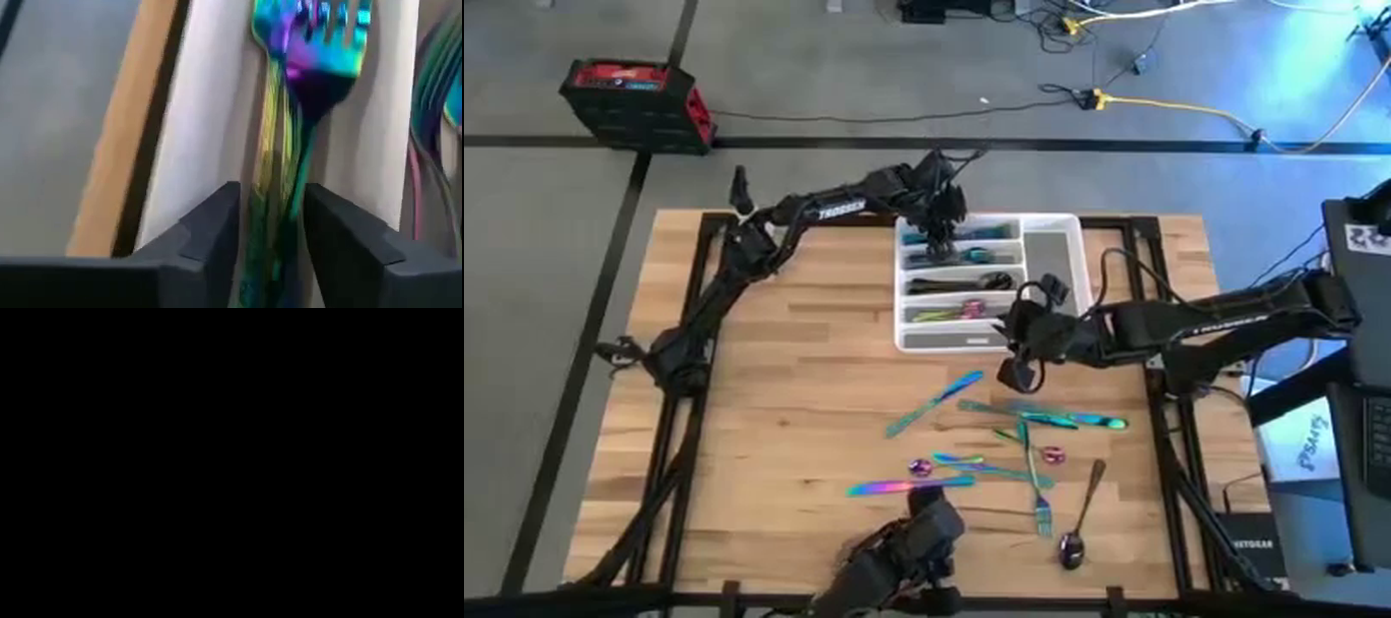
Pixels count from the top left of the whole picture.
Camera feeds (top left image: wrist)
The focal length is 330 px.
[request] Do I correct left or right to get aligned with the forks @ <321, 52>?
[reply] I'm going with right.
